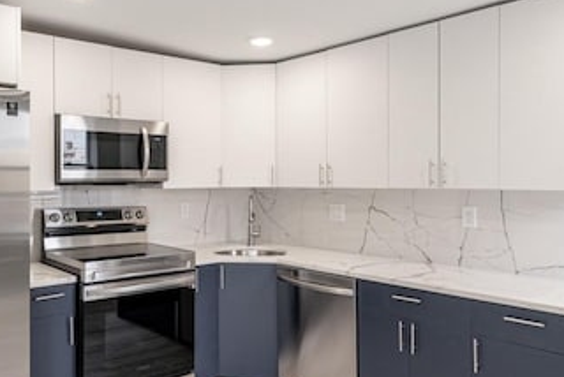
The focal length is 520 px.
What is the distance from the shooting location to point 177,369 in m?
3.23

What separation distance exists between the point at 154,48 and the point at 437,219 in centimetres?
224

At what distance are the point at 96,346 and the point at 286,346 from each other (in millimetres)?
1300

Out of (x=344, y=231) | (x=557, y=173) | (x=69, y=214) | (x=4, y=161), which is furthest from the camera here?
(x=344, y=231)

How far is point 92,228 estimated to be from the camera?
337cm

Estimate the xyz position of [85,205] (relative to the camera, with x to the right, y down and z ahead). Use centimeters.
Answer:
(-134, 11, 339)

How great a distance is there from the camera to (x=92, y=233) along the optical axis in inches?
133

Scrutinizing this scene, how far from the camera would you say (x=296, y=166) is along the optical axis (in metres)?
3.90

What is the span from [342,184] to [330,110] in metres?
0.53

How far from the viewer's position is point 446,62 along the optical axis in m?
3.11

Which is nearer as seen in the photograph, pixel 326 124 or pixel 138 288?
pixel 138 288

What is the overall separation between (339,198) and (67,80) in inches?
84.2

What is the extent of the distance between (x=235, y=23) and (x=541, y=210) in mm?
2035

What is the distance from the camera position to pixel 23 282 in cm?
235

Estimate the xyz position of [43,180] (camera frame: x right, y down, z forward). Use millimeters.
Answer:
(-1412, -47, 2910)

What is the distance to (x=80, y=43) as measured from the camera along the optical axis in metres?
3.09

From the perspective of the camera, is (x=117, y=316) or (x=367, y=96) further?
(x=367, y=96)

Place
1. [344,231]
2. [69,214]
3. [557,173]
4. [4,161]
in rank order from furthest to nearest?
[344,231], [69,214], [557,173], [4,161]

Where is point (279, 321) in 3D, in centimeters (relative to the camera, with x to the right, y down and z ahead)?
(-4, 90, 358)

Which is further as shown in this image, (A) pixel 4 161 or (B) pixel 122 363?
(B) pixel 122 363

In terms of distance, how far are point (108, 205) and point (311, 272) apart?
145 centimetres

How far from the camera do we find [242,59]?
400cm

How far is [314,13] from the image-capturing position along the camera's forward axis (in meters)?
3.00
